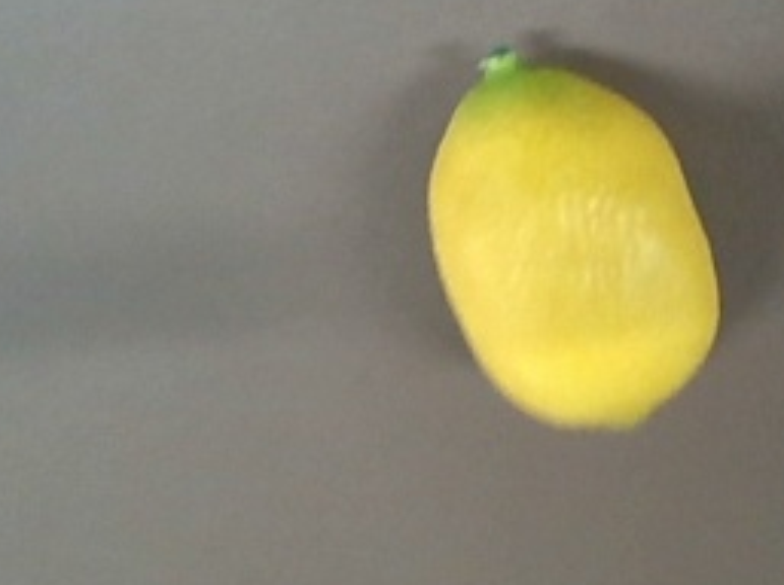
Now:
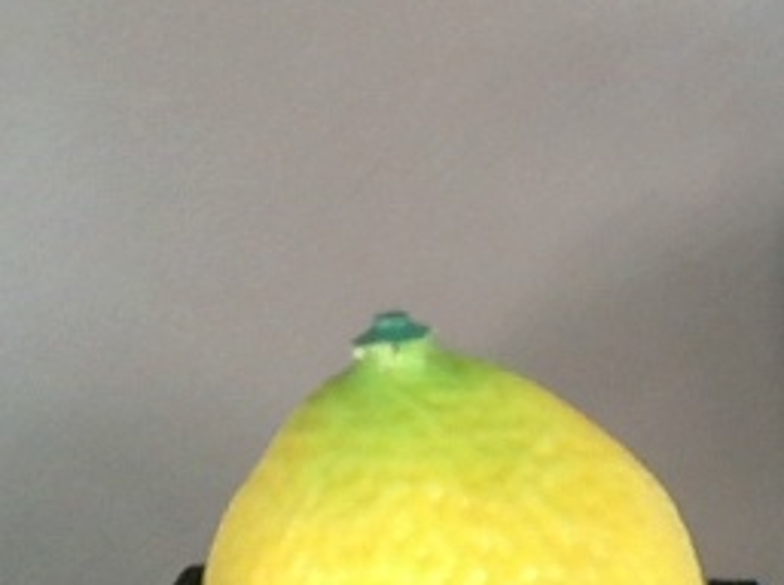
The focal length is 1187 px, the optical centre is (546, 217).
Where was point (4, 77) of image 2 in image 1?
out of view
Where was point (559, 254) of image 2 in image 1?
out of view
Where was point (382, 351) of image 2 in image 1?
moved
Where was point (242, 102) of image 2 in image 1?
out of view
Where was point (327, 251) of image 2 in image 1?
out of view
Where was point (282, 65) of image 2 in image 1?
out of view
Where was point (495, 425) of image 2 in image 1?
moved
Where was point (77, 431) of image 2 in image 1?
out of view
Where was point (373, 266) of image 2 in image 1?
out of view
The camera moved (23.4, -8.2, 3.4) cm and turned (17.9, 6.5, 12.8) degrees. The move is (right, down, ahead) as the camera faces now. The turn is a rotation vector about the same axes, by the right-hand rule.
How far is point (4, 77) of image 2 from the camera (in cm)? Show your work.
Same point in image 1: out of view, so can't triangulate
Depth by eye ~ 26.5 cm
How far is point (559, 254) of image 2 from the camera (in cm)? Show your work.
Same point in image 1: out of view, so can't triangulate
Depth by eye ~ 28.3 cm
